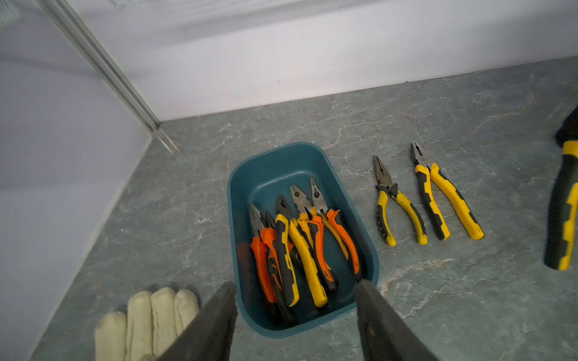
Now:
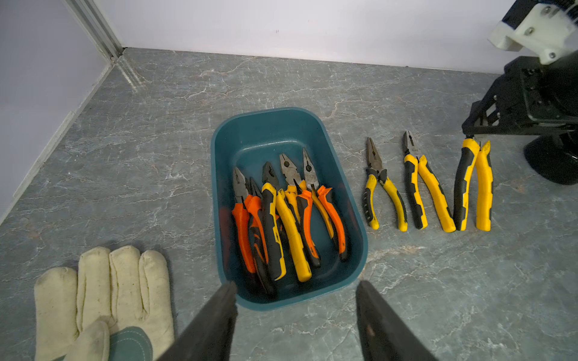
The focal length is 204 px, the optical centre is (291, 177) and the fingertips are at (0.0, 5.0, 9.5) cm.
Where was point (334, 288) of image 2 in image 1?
[351, 308]
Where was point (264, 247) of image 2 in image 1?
[279, 275]
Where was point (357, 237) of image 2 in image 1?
[369, 255]
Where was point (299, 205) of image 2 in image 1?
[311, 230]
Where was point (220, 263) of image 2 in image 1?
[239, 294]
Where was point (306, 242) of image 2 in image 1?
[320, 266]
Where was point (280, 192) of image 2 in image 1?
[292, 221]
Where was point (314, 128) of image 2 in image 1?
[317, 157]
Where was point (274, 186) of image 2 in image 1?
[286, 217]
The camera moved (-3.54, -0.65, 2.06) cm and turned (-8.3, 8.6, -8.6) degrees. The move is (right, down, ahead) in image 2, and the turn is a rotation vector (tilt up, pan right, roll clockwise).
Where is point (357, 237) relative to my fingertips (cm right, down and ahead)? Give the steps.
In image 1: (369, 255)
Lens distortion: small
Without the rotation = (369, 255) rotated by (8.3, -8.6, 8.6) degrees = (324, 228)
Parallax in x = 324 - 357 = -33 px
Pixels from centre = 324 - 291 = 33 px
Depth = (focal length * move right - pixels from centre * move ahead) / parallax = (204 * (-3.54) - 33 * 2.06) / (-33) = (-722.16 - 67.98) / (-33) = -790.14 / (-33) = 23.9 cm
Right of the camera ~ 7.7 cm
Down from the camera ~ 6.6 cm
From the fingertips = (right, down, depth) - fingertips = (7.7, 6.6, 23.9) - (0.0, 5.0, 9.5) = (7.7, 1.6, 14.4) cm
Would the fingertips close on that exact spot? no
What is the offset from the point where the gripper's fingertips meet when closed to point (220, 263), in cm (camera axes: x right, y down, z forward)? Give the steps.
In image 1: (239, 294)
Lens distortion: small
Without the rotation = (239, 294) rotated by (8.3, -8.6, 8.6) degrees = (195, 252)
Parallax in x = 195 - 220 = -25 px
Pixels from centre = 195 - 291 = -96 px
Depth = (focal length * move right - pixels from centre * move ahead) / parallax = (204 * (-3.54) - (-96) * 2.06) / (-25) = (-722.16 - (-197.76)) / (-25) = -524.4 / (-25) = 21.0 cm
Right of the camera ~ -7.4 cm
Down from the camera ~ 8.3 cm
From the fingertips = (right, down, depth) - fingertips = (-7.4, 8.3, 21.0) - (0.0, 5.0, 9.5) = (-7.4, 3.3, 11.5) cm
Would the fingertips close on that exact spot? no
